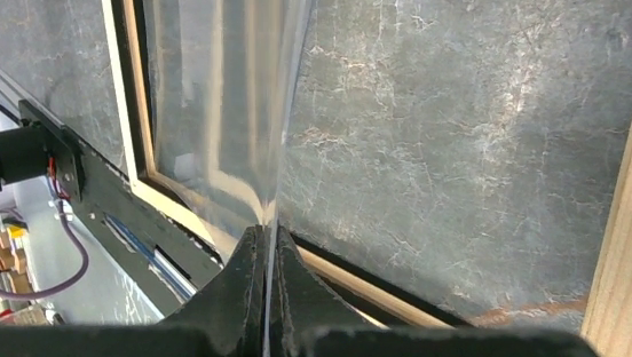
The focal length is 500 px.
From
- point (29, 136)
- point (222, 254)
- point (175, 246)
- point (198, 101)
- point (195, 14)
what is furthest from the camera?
point (29, 136)

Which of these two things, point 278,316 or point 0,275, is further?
point 0,275

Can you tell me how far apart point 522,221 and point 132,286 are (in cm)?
42.2

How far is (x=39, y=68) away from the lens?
54.5cm

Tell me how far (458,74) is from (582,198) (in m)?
0.057

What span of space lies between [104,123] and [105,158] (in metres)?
0.039

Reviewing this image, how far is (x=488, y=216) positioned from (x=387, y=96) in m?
0.061

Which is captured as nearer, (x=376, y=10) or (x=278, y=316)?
(x=278, y=316)

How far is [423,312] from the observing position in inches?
8.63

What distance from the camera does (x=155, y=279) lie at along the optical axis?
44.2 centimetres

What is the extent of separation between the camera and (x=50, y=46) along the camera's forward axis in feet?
1.620

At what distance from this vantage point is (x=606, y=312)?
144mm

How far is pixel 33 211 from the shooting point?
76.7 cm

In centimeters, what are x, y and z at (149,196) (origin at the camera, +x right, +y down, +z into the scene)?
(-12.9, 1.4, 37.3)

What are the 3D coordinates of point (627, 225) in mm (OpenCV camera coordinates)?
(81, 12, 135)

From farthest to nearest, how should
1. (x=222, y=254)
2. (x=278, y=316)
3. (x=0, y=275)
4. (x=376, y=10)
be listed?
(x=0, y=275)
(x=222, y=254)
(x=376, y=10)
(x=278, y=316)

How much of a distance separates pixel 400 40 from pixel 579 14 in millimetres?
63

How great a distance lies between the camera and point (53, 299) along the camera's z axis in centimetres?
83.9

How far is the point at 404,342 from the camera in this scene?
0.112 ft

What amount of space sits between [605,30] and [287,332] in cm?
12.9

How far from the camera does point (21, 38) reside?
1.869ft

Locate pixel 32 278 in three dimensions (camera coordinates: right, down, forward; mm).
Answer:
(-582, 206, 964)

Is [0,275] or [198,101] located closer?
[198,101]
